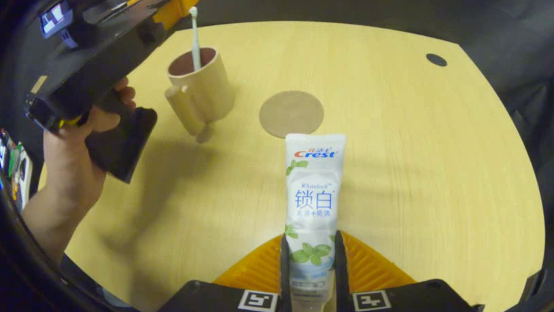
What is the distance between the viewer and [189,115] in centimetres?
25.5

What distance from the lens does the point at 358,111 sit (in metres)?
0.285

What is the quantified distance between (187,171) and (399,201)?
26.6cm

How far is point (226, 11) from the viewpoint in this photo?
46.0 centimetres

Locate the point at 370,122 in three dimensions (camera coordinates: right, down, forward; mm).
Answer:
(127, -53, 274)

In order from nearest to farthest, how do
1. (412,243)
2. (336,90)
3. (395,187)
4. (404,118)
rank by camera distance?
(412,243)
(395,187)
(404,118)
(336,90)

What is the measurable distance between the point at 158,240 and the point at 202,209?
8.5 cm

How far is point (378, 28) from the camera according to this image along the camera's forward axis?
0.424 meters

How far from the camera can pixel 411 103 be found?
0.923 feet

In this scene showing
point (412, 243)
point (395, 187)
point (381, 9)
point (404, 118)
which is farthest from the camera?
point (381, 9)

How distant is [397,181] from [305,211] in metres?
0.153

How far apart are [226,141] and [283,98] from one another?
111 millimetres

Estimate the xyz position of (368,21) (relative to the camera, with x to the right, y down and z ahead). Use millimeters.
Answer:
(218, -394, 418)

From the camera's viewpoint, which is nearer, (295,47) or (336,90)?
(336,90)

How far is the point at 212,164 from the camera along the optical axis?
10.79 inches

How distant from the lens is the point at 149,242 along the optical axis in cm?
22.7

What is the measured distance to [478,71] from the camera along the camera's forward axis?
1.008ft

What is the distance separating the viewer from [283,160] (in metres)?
0.263

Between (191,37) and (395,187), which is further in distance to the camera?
(191,37)

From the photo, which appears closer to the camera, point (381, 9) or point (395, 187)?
point (395, 187)

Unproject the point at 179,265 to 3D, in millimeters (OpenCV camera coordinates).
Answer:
(-123, 148, 210)

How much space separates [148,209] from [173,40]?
21.56 inches

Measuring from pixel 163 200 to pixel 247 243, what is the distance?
130mm
